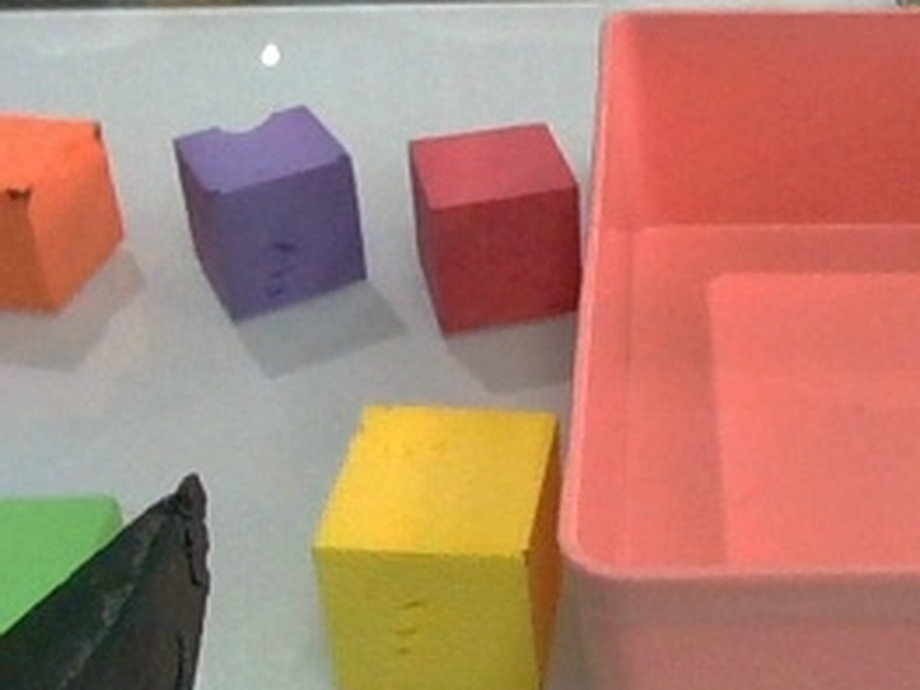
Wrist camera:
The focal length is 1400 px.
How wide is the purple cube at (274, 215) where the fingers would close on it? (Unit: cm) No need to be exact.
7

